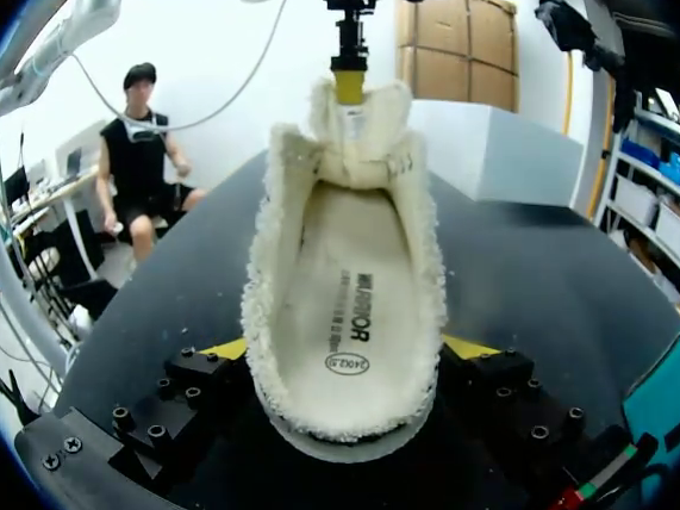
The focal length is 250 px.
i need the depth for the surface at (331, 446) approximately 6.2cm
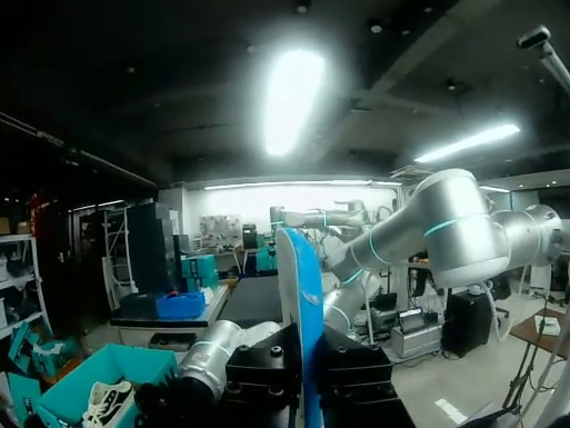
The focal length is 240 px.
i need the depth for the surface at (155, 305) approximately 141.3cm
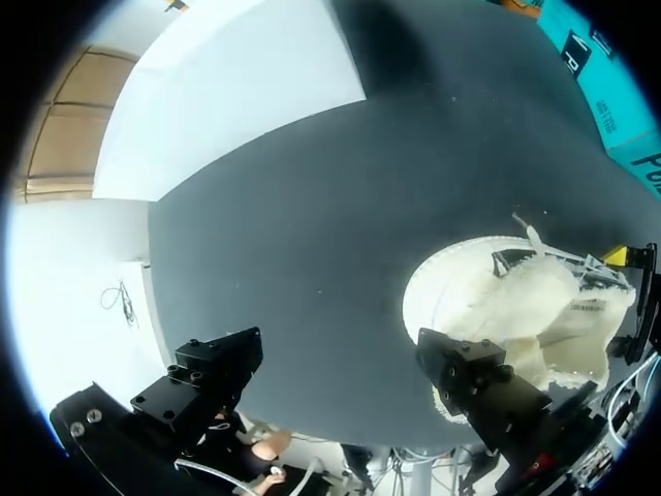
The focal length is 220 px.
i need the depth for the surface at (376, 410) approximately 19.2cm
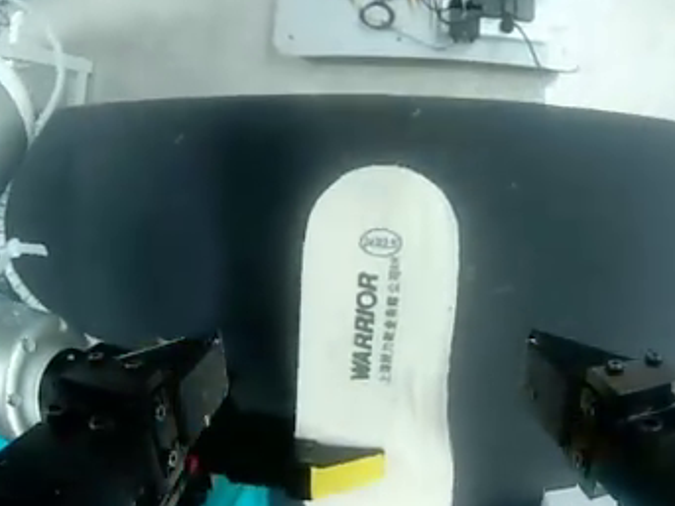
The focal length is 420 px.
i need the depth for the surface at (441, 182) approximately 33.0cm
